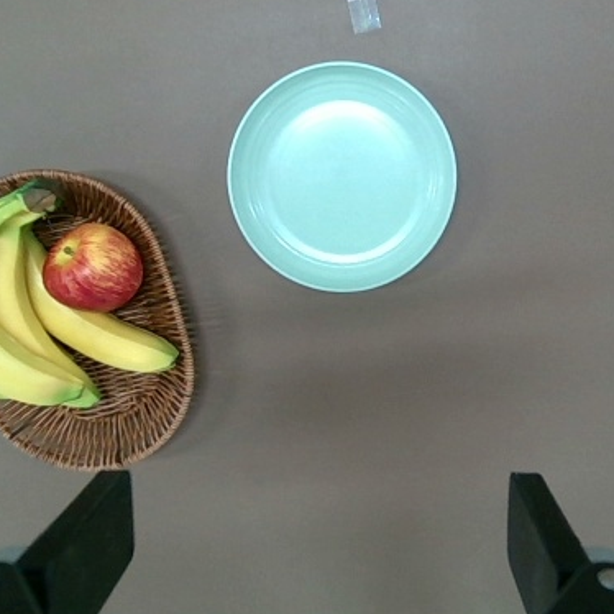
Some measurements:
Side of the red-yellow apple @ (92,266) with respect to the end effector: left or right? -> left
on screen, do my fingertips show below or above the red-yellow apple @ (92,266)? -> below
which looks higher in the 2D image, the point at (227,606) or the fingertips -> the fingertips
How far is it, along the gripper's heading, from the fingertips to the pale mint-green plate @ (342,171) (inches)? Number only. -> 16.2
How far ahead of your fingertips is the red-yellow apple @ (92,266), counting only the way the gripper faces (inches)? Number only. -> 14.0
